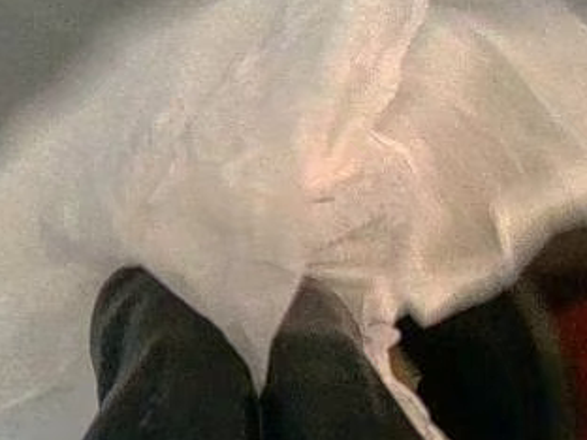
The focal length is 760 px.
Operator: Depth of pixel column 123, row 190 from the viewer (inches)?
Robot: From where the picture was taken, pixel column 123, row 190 is about 3 inches away.
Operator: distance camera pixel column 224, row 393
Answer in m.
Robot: The camera sees pixel column 224, row 393 at a depth of 0.06 meters.
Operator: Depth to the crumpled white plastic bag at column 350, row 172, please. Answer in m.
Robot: In this image, the depth of the crumpled white plastic bag at column 350, row 172 is roughly 0.09 meters.
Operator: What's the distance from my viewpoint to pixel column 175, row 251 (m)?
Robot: The z-distance from the camera to pixel column 175, row 251 is 0.07 meters.
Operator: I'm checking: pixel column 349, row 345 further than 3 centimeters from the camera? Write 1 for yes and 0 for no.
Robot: 1
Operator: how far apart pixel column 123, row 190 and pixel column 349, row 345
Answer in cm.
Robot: distance from pixel column 123, row 190 to pixel column 349, row 345 is roughly 3 centimeters
